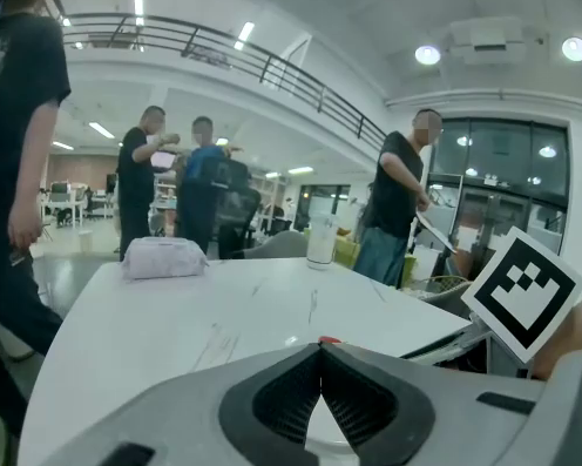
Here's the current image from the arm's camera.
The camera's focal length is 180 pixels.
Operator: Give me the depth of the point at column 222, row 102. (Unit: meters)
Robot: 2.51 meters.
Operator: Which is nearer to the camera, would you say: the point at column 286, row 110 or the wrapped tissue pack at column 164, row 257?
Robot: The wrapped tissue pack at column 164, row 257.
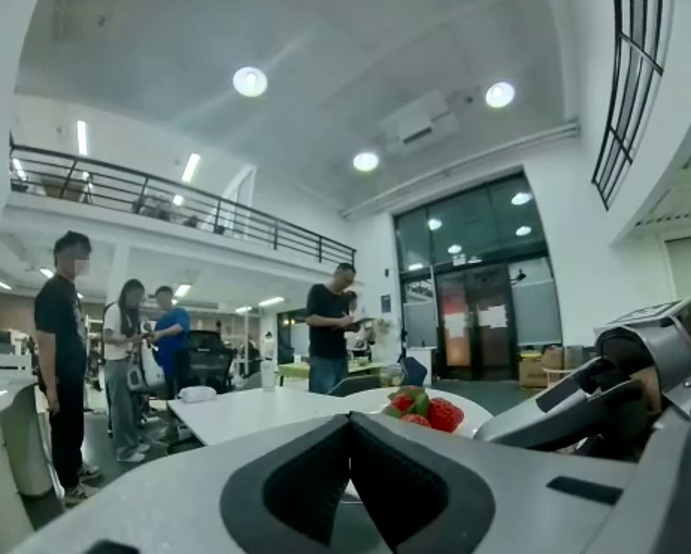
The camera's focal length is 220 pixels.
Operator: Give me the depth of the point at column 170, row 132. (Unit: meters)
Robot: 3.56 meters.
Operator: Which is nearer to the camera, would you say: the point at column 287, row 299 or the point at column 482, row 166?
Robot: The point at column 482, row 166.
